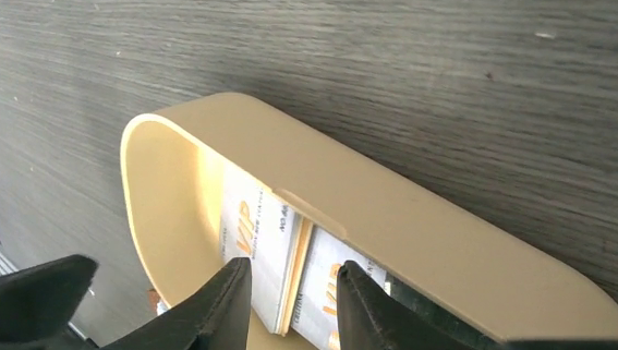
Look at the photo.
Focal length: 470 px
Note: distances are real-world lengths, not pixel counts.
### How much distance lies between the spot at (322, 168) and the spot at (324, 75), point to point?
3.6cm.

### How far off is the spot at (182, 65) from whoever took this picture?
21.1cm.

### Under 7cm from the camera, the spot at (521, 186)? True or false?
False.

